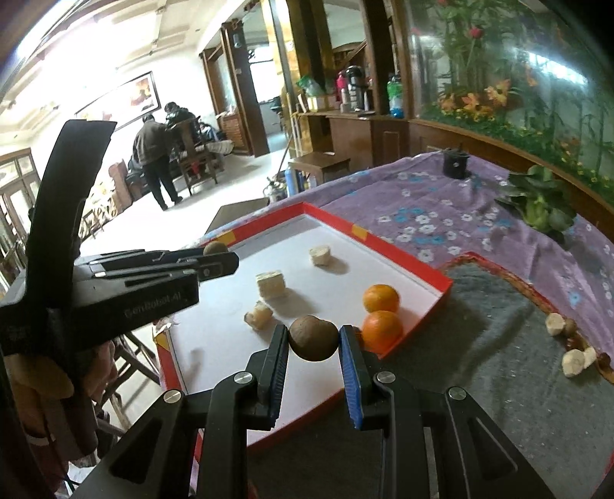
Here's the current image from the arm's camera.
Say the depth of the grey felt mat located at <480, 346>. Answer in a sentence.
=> Looking through the camera, the grey felt mat located at <480, 346> is about 0.172 metres away.
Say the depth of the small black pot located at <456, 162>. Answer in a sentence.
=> Looking through the camera, the small black pot located at <456, 162> is about 0.416 metres away.
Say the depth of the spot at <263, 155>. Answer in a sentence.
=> Looking through the camera, the spot at <263, 155> is about 3.466 metres away.
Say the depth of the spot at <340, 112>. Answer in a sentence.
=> Looking through the camera, the spot at <340, 112> is about 1.472 metres away.
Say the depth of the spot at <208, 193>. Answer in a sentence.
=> Looking through the camera, the spot at <208, 193> is about 2.625 metres away.
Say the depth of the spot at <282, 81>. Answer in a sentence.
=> Looking through the camera, the spot at <282, 81> is about 1.707 metres away.
